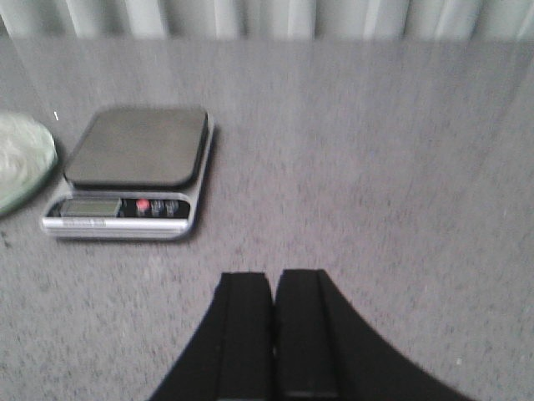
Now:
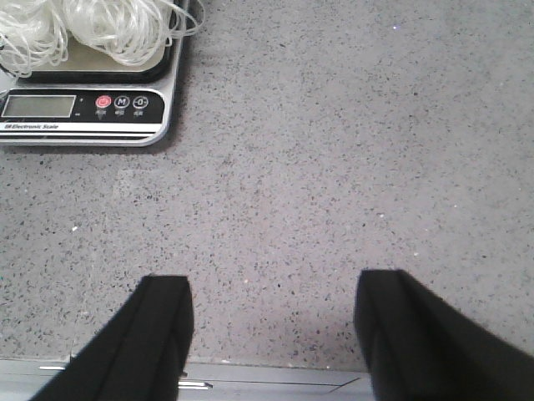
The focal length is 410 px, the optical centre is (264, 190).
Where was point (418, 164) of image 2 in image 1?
[393, 255]
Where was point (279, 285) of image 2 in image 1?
hidden
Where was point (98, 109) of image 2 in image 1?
[137, 209]
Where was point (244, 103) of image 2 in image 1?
[252, 207]
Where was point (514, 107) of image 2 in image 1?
[468, 213]
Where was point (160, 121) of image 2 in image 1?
[186, 219]
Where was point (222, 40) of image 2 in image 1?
[236, 161]
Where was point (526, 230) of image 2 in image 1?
[485, 309]
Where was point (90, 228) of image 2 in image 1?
[123, 304]
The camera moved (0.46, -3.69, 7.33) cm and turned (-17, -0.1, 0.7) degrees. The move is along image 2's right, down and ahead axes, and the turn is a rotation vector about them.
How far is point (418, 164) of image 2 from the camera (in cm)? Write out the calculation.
Same point in image 1: (393, 255)
Lens distortion: small
Corrected for the turn = (393, 255) rotated by (17, 0.1, -0.7) degrees = (394, 131)
Parallax in y = 131 - 164 = -33 px
Pixels from centre = 131 - 190 = -59 px
Depth = (focal length * move down - pixels from centre * move ahead) / parallax = (410 * (-3.69) - (-59) * 7.33) / (-33) = (-1512.9 - (-432.47)) / (-33) = -1080.43 / (-33) = 32.7 cm
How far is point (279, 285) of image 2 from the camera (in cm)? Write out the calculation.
Same point in image 1: hidden, so can't triangulate
Depth by eye ~ 27.5 cm
